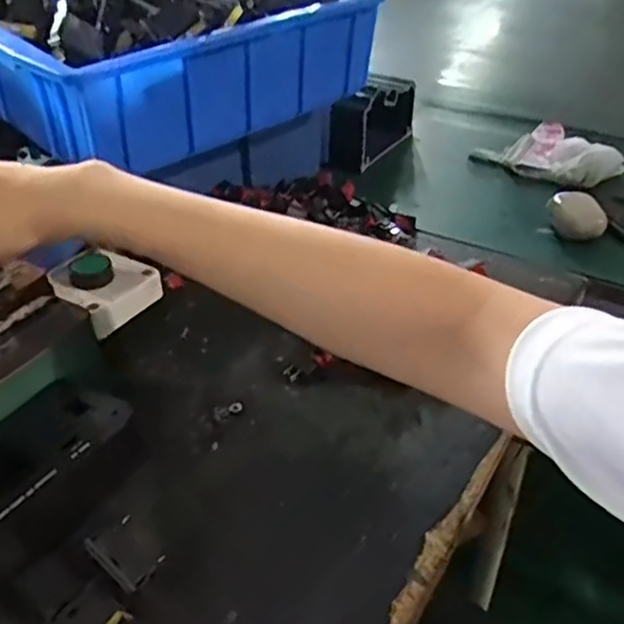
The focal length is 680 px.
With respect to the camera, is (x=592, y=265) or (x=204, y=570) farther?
(x=592, y=265)

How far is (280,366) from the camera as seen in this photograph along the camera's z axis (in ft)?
1.535

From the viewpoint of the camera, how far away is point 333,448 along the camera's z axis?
41.5 centimetres

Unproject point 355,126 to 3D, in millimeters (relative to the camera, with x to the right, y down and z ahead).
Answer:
(43, -180, 678)

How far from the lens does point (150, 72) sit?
454mm

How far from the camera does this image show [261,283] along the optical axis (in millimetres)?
343

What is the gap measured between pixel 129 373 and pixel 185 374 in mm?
38

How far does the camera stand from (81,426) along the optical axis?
373 millimetres

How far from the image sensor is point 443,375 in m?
0.327

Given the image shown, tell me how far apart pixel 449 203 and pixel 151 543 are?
0.433 m

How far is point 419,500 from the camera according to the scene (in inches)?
14.97

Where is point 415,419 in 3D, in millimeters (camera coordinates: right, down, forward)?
(65, 68, 425)

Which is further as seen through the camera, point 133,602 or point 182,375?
point 182,375

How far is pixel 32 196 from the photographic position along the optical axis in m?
0.342

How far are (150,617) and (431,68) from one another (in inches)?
55.58

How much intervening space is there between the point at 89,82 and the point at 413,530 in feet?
1.077

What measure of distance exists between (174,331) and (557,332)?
30.4 cm

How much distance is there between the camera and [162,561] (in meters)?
0.344

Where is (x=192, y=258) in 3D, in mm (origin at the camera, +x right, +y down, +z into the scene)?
(-61, -27, 347)

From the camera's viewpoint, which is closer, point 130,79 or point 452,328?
point 452,328

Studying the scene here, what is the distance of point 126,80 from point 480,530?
0.735 m

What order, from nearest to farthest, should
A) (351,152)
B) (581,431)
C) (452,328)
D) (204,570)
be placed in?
(581,431) → (452,328) → (204,570) → (351,152)

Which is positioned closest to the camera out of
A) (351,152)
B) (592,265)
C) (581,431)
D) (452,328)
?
(581,431)
